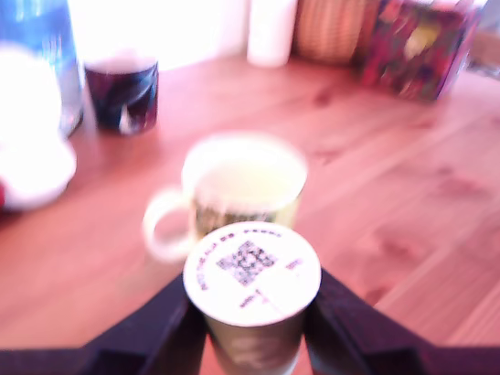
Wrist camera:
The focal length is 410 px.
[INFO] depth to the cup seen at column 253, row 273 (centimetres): 10.0
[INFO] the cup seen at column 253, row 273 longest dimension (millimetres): 42
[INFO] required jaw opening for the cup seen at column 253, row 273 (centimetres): 2.9
